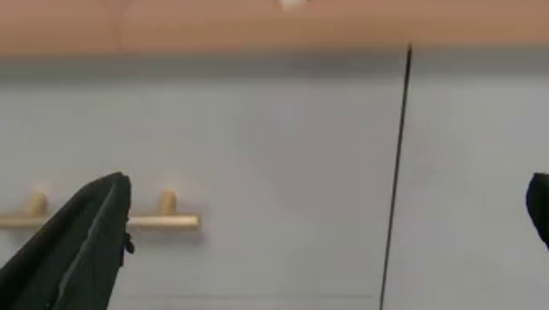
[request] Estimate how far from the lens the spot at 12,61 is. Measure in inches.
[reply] The camera is 12.2 inches from the spot at 12,61.
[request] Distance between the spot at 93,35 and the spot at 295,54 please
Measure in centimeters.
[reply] About 10.9 centimeters.
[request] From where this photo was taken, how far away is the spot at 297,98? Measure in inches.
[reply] 13.0 inches, roughly.
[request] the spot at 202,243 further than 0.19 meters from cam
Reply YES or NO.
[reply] YES.
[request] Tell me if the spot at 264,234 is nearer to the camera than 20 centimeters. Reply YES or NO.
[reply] NO.
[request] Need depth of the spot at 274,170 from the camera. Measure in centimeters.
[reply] Roughly 36.7 centimeters.
